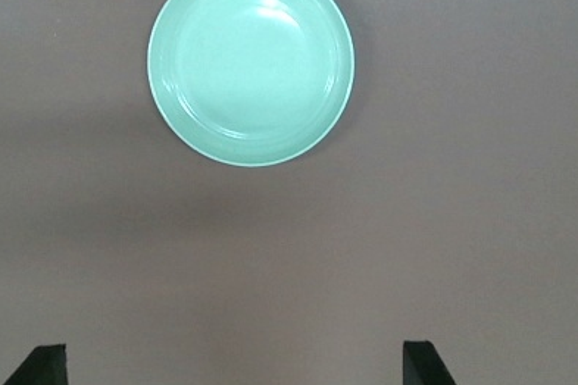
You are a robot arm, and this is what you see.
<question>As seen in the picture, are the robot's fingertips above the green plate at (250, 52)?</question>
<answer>No</answer>
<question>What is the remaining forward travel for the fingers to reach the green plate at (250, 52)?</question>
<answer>41.3 centimeters</answer>
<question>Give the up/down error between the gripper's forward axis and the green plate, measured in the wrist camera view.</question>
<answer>Up 10.6 centimeters</answer>
